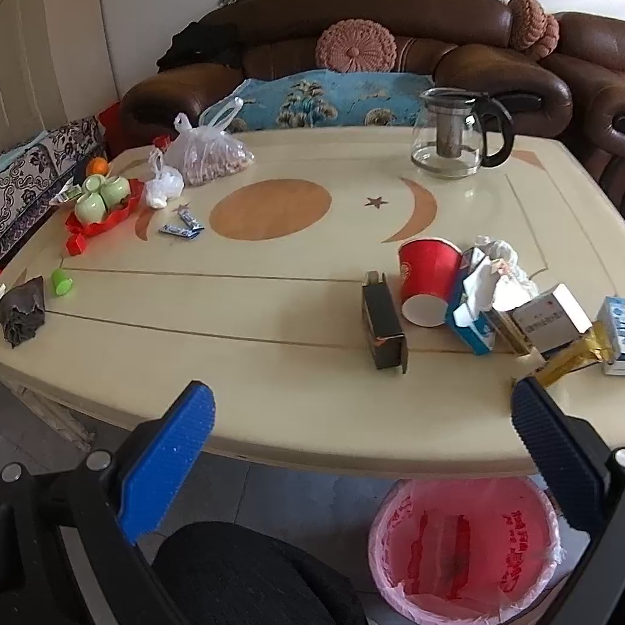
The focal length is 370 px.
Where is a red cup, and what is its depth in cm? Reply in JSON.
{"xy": [429, 260], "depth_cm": 39.3}
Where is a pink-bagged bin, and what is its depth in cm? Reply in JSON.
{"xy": [461, 555], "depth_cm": 54.7}
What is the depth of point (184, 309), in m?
0.430
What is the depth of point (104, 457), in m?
0.066
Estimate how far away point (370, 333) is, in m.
0.352
